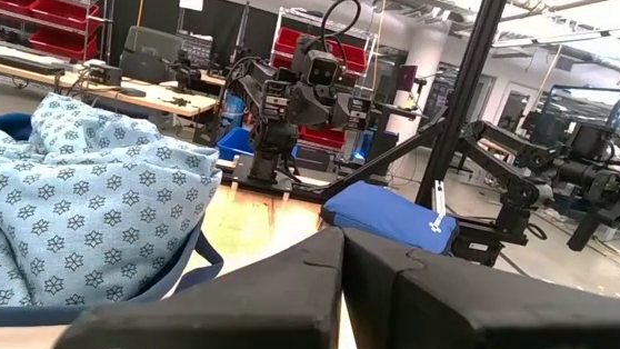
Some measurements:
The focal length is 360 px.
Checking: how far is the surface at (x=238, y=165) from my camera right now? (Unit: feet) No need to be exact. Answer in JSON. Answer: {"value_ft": 3}
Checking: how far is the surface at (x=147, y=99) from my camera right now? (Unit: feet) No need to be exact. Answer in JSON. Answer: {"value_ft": 6}
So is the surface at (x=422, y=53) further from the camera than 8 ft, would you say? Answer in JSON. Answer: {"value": true}
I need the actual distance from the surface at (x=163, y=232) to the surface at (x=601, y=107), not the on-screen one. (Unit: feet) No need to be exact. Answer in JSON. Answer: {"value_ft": 17}
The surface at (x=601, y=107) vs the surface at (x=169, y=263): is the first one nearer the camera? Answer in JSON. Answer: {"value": false}
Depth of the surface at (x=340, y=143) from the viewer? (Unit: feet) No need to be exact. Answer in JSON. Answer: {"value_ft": 13}
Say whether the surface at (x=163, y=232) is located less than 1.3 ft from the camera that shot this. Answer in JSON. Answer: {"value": true}
